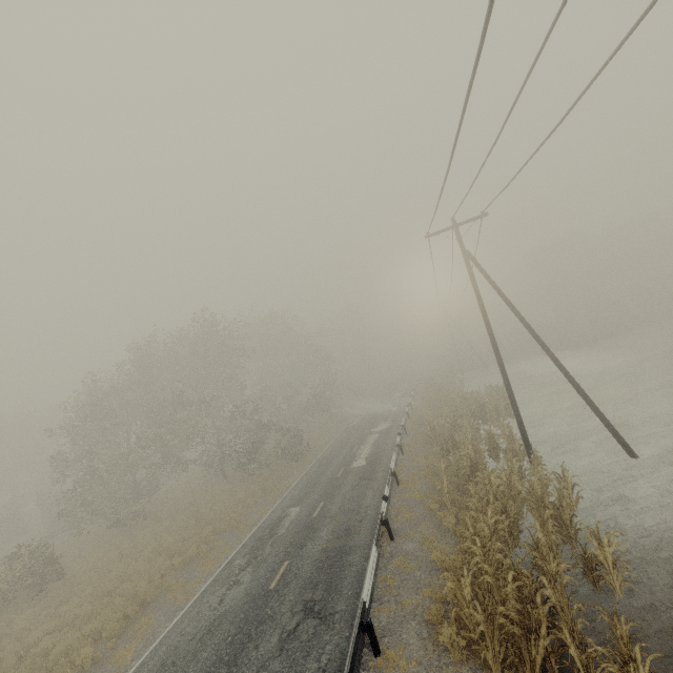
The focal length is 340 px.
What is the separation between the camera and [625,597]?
820cm

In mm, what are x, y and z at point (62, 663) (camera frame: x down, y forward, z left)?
(11060, 11398, 9279)

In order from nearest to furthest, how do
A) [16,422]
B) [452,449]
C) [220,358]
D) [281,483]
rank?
[452,449], [281,483], [220,358], [16,422]

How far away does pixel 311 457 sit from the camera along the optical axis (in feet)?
98.0

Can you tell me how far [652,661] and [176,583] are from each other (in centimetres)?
1630

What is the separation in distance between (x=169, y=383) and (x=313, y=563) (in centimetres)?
2082

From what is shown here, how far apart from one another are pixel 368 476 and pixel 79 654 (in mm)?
14192

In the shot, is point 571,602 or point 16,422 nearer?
point 571,602

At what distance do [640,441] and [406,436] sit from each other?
14732 millimetres

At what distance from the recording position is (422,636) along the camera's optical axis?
8547mm

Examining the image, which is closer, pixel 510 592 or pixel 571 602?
pixel 510 592

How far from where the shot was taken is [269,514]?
19.4 metres

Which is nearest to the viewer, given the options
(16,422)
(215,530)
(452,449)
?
(452,449)

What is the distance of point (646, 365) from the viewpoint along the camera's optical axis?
91.4 feet

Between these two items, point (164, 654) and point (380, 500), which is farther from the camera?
point (380, 500)

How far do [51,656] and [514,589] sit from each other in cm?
1598

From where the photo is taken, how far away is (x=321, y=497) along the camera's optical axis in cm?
1919

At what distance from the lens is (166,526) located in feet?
75.4
